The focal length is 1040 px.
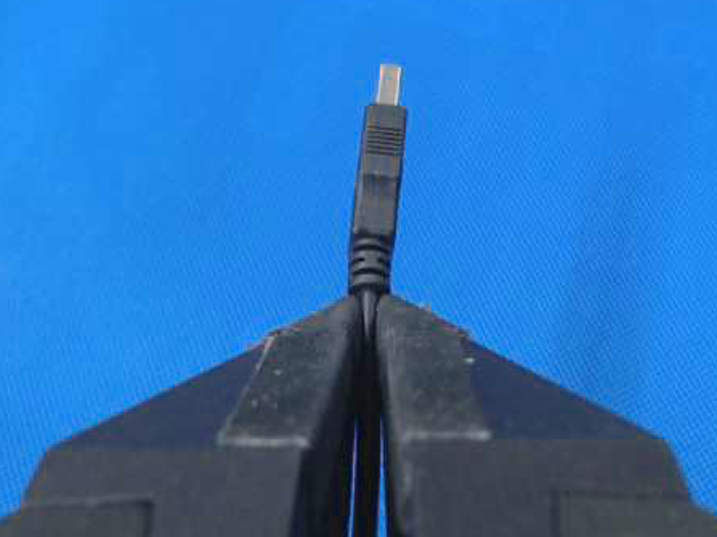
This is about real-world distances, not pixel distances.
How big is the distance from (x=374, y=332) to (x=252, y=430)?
0.043 m

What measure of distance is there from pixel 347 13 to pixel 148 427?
20.7 centimetres

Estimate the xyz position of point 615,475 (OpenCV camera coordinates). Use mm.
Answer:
(21, 17, 85)

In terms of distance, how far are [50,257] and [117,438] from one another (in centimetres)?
16.4

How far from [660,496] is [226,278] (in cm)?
17.7

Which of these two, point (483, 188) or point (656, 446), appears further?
point (483, 188)

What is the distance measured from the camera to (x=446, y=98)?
273mm

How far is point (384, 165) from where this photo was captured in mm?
155

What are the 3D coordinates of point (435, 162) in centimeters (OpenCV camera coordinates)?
(1.9, -2.7, 26.4)

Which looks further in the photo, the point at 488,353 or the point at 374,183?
the point at 374,183

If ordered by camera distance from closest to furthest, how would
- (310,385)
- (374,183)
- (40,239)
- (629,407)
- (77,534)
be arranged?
(77,534) → (310,385) → (374,183) → (629,407) → (40,239)

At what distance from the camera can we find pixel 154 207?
0.848ft

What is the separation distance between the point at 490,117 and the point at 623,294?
5.9 cm

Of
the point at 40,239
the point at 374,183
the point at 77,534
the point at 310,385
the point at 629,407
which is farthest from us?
the point at 40,239

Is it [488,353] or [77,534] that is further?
[488,353]

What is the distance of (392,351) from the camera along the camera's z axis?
12.6 cm

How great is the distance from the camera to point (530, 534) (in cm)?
7.8

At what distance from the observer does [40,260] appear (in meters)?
0.252

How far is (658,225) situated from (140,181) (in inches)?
5.06

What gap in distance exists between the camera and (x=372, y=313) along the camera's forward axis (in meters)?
0.142

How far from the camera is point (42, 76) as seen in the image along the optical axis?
27.8cm

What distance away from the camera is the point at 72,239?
25.4 cm

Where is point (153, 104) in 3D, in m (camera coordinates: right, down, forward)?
(-0.054, -0.043, 0.273)
